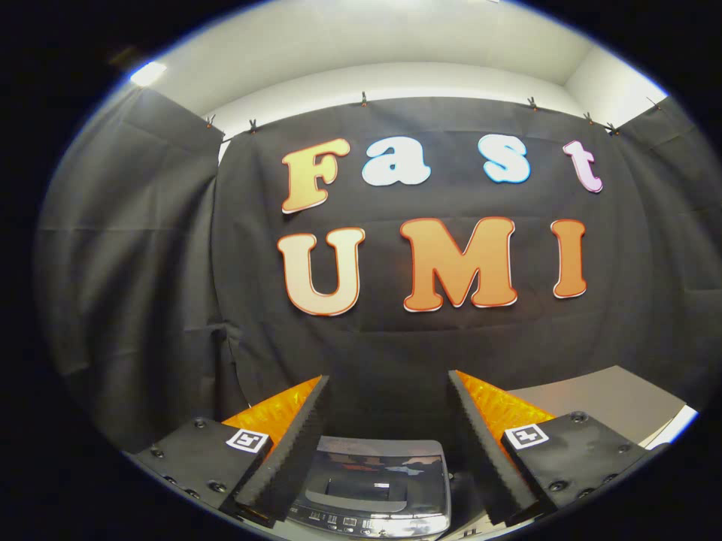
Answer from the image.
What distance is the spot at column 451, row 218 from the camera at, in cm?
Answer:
74.8 centimetres.
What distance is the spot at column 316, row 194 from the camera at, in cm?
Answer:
90.5 centimetres.
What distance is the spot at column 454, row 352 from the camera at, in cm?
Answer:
69.8 centimetres.
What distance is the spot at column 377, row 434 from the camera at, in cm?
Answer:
73.7 centimetres.
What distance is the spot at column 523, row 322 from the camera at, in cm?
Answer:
64.9 centimetres.
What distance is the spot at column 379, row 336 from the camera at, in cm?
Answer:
76.8 centimetres.
